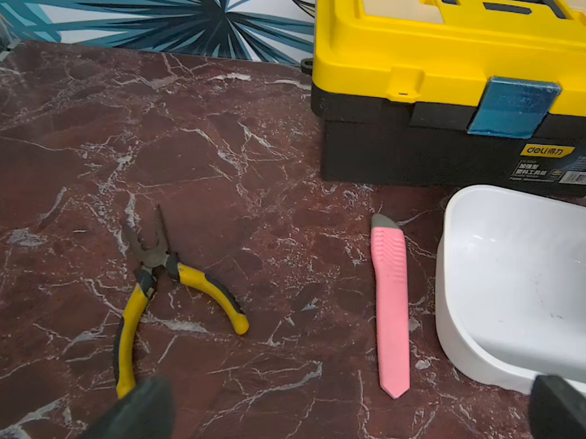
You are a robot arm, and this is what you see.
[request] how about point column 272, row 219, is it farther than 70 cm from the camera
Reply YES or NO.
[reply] NO
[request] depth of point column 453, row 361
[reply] Point column 453, row 361 appears at a camera distance of 30.8 cm.
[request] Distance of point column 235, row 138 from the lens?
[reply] In this image, the depth of point column 235, row 138 is roughly 45.9 cm.
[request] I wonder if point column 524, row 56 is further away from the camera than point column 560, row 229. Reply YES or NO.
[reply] NO
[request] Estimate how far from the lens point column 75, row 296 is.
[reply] From the viewpoint of this photo, point column 75, row 296 is 35.4 cm away.
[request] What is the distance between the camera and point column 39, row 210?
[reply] Point column 39, row 210 has a depth from the camera of 40.0 cm.
